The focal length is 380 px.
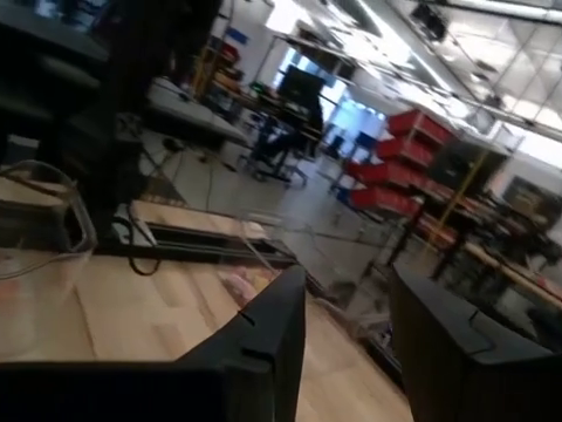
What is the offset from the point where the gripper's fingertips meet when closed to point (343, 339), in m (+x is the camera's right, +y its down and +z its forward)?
(0.083, 0.185, 0.489)

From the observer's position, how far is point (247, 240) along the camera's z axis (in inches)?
28.24

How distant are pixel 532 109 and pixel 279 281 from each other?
473.0cm

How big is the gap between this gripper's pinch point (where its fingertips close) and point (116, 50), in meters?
0.42

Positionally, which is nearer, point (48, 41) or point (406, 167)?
point (48, 41)

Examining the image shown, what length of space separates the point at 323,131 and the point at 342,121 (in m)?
0.26

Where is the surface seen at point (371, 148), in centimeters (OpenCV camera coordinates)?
(105.5, -72.6, 435.9)

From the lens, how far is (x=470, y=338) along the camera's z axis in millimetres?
61

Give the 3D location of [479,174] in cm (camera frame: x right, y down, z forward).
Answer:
(159.2, -29.6, 295.3)

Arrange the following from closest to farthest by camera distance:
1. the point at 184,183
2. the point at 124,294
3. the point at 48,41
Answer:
the point at 124,294
the point at 48,41
the point at 184,183

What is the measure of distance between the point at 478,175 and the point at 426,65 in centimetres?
205.3

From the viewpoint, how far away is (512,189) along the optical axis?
3.84 m

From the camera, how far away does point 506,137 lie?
3944 mm

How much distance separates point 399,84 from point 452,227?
218.9cm

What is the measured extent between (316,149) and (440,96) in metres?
1.57

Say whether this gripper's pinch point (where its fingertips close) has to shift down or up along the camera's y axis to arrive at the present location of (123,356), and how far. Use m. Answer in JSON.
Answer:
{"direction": "down", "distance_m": 0.121}

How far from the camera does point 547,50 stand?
3.72 meters

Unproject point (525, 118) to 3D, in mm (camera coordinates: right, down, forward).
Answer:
(2594, -978, 3875)

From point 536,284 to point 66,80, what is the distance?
2.93 meters

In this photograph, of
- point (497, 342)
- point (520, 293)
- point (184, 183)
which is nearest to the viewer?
point (497, 342)

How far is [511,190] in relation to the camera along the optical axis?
383.8 cm

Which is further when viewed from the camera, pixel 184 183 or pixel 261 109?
pixel 261 109

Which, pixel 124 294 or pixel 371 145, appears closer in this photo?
pixel 124 294

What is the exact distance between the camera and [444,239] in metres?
3.19

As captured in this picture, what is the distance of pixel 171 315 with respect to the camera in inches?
17.94

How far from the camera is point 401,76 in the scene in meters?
4.54

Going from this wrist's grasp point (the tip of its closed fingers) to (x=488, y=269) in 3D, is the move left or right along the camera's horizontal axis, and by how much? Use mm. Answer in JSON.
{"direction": "right", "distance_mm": 1543}
